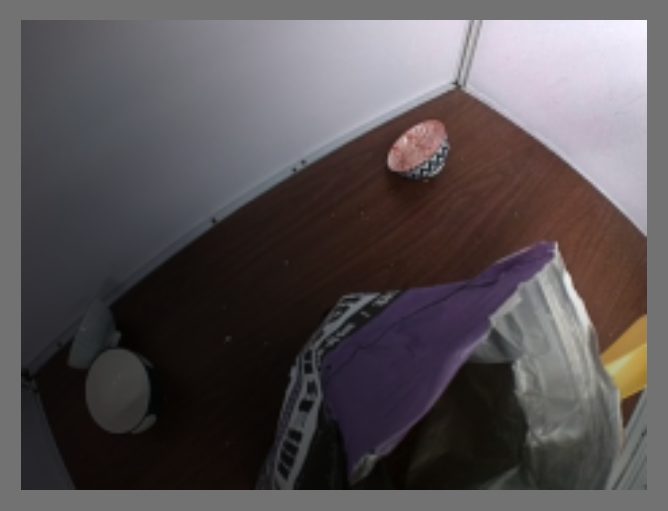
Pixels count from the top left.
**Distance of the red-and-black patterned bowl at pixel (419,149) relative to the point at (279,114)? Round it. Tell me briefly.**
approx 25 centimeters

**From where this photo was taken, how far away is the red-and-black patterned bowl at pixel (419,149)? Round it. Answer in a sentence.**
I'd estimate 54 centimeters.

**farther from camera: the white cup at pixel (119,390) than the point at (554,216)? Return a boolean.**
false

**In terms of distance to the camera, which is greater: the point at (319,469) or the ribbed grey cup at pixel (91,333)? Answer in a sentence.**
The more distant is the ribbed grey cup at pixel (91,333).

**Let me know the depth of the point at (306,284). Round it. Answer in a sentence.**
I'd say 46 centimeters.

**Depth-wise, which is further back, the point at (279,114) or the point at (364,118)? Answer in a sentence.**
That would be the point at (364,118).

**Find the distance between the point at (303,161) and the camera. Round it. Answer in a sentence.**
The camera is 59 centimeters from the point at (303,161).

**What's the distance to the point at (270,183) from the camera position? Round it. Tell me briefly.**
Somewhere near 56 centimeters.

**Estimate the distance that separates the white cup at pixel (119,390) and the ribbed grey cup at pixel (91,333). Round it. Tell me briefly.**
9 centimeters or so.

